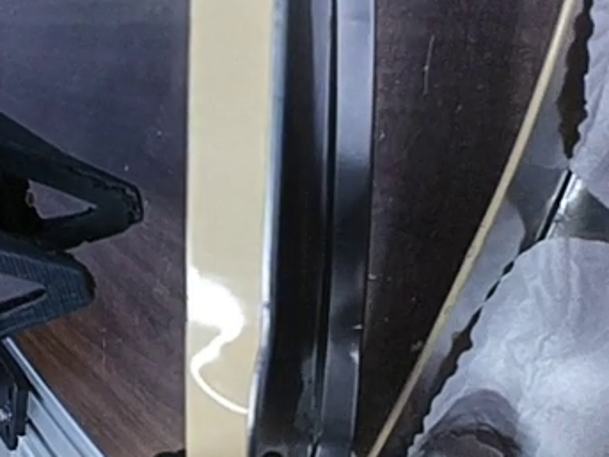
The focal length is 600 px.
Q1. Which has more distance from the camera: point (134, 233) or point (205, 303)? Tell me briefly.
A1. That would be point (134, 233).

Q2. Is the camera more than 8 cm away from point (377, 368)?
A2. yes

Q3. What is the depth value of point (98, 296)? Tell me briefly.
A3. Somewhere near 31.9 cm.

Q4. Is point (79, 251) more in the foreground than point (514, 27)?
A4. no

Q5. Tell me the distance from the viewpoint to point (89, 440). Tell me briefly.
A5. Close to 33.1 cm.

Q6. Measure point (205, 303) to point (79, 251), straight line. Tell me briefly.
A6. The distance is about 28.5 cm.

